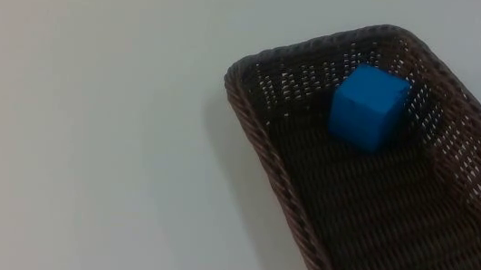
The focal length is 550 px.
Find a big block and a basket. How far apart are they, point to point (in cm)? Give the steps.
Big block: at (368, 107), depth ≈ 47.5 cm
Basket: at (277, 164), depth ≈ 43.4 cm
Offset in the image plane ≈ 9.3 cm
Depth offset = 47.5 - 43.4 = 4.1 cm
Straight-line distance = sqrt(offset in the image plane^2 + depth offset^2) = sqrt(9.3^2 + 4.1^2) = 10.2 cm
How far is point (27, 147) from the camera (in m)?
0.529
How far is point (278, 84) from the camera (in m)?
0.534
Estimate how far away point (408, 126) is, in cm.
53.1
